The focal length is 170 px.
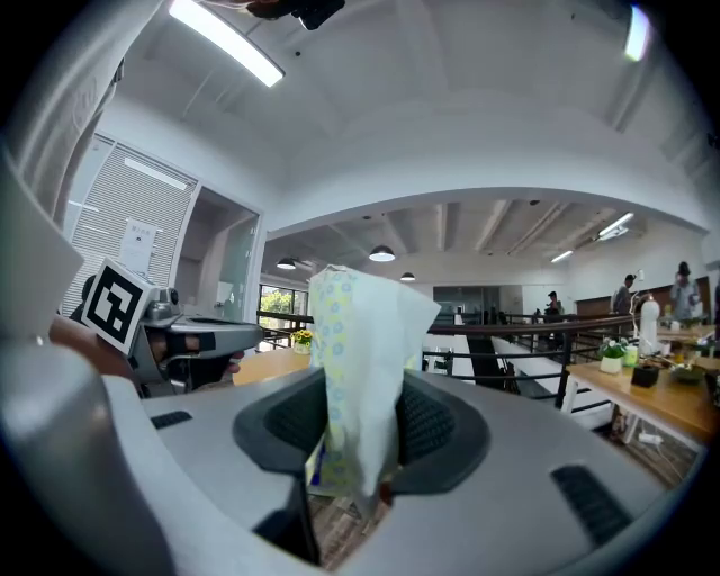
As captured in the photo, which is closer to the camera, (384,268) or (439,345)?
(439,345)

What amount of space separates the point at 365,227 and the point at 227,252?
321.7 centimetres

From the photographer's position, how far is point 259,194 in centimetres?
188.8

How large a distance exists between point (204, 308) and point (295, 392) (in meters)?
3.51

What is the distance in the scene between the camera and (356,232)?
4.54 m

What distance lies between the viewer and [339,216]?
67.62 inches

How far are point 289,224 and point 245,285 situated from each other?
2.999 feet

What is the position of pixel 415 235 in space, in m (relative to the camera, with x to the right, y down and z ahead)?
(1.607, -1.444, 4.713)

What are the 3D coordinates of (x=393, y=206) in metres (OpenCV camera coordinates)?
(0.305, -0.739, 1.491)

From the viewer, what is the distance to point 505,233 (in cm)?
364.7

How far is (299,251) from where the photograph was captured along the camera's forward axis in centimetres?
518.6

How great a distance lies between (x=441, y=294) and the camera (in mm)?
5421

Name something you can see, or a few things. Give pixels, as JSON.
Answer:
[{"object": "soft packet", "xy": [353, 359]}]

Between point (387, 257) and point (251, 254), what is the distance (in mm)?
2159

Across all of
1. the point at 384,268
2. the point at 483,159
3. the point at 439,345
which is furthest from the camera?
the point at 384,268

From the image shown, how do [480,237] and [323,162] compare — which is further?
[480,237]

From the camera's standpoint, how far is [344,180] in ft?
5.54

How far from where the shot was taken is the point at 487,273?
476.0 centimetres
